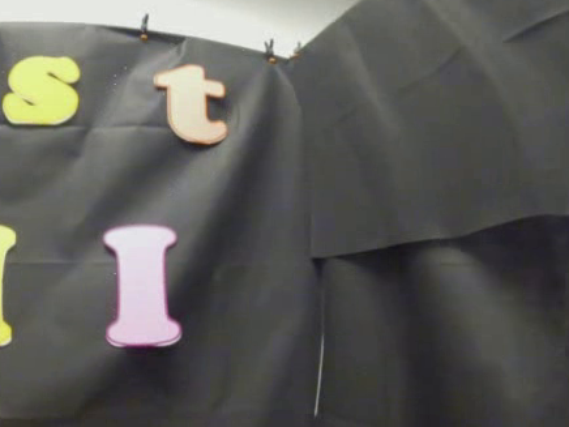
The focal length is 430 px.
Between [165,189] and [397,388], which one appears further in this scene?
[165,189]

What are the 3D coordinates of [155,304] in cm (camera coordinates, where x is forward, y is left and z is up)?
(90.6, 29.3, -23.8)

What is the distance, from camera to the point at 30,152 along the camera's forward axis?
2.899 feet

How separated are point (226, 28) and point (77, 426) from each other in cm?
147.4

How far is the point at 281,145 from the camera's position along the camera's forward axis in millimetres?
1233

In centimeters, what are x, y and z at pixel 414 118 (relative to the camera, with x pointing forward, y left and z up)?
(92.5, -32.2, 25.6)

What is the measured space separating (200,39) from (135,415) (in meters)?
1.27

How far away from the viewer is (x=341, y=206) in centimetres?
109.1

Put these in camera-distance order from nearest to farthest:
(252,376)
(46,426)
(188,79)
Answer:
(46,426) → (252,376) → (188,79)

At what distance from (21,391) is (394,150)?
105.1 cm

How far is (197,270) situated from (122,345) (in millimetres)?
270

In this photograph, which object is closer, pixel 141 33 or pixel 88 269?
pixel 88 269

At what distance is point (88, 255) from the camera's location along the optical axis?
0.87 m

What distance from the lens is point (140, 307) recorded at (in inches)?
34.89

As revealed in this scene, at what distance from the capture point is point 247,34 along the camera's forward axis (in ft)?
4.62

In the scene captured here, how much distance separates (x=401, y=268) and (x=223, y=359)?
1.602ft

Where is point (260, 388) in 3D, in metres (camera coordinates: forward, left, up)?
(0.961, 0.036, -0.478)

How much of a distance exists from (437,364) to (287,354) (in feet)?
1.36

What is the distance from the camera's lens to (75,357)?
2.537 ft

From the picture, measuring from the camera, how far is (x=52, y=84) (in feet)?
3.21

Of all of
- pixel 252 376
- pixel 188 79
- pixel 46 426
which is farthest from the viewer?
pixel 188 79

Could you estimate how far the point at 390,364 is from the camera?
0.86 meters
